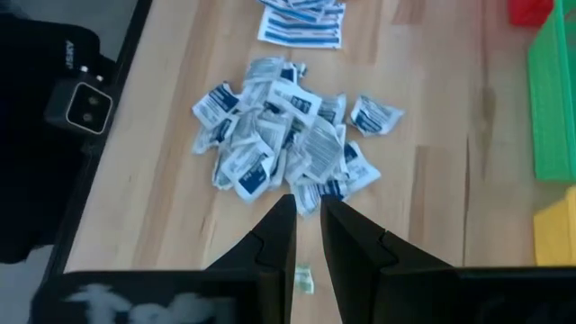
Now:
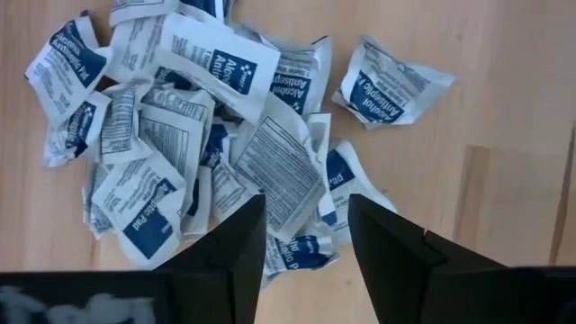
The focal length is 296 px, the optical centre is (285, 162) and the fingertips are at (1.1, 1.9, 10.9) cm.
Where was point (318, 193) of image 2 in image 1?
[339, 157]
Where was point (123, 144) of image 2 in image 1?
[246, 135]
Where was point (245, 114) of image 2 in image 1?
[306, 123]
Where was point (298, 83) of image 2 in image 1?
[329, 114]
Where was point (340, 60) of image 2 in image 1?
[350, 103]
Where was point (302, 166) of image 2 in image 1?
[333, 145]
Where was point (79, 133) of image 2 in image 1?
[221, 133]
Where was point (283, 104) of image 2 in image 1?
[323, 120]
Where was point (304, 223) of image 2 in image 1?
[332, 172]
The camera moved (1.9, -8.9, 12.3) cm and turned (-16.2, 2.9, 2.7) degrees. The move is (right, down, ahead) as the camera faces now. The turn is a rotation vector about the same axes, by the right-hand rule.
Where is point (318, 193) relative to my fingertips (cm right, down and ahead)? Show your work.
Match in image 1: (339, 157)
Lens distortion: small
With the camera's turn undone = (339, 157) rotated by (16.2, -2.9, -2.7) degrees = (323, 69)
Shift in y = 69 - 193 = -124 px
Pixels from centre = 69 - 162 = -93 px
Depth = (focal length × move down - pixels from centre × move ahead) / shift = (296 × (-8.9) - (-93) × 12.3) / (-124) = (-2634.4 - (-1143.9)) / (-124) = -1490.5 / (-124) = 12.0 cm
Right of the camera = (x - centre x) × depth / focal length = (318 - 285) × 12.0 / 296 = 1.3 cm
Down from the camera = (y - centre y) × depth / focal length = (193 - 162) × 12.0 / 296 = 1.3 cm
Offset = (right, down, depth) - fingertips = (1.3, 1.3, 12.0) - (1.1, 1.9, 10.9) = (0.2, -0.6, 1.1) cm
Between the fingers? maybe
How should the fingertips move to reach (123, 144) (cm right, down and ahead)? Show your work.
Match in image 1: (246, 135)
Lens distortion: small
With the camera's turn undone = (246, 135) rotated by (16.2, -2.9, -2.7) degrees = (224, 48)
Shift in x = 224 - 123 = 101 px
Pixels from centre = 224 - 285 = -61 px
Depth = (focal length × move right - pixels from centre × move ahead) / shift = (296 × 1.9 - (-61) × 12.3) / 101 = (562.4 - (-750.3)) / 101 = 1312.7 / 101 = 13.0 cm
Right of the camera = (x - centre x) × depth / focal length = (123 - 285) × 13.0 / 296 = -7.1 cm
Down from the camera = (y - centre y) × depth / focal length = (144 - 162) × 13.0 / 296 = -0.8 cm
Offset = (right, down, depth) - fingertips = (-7.1, -0.8, 13.0) - (1.1, 1.9, 10.9) = (-8.2, -2.7, 2.1) cm
Between the fingers? no
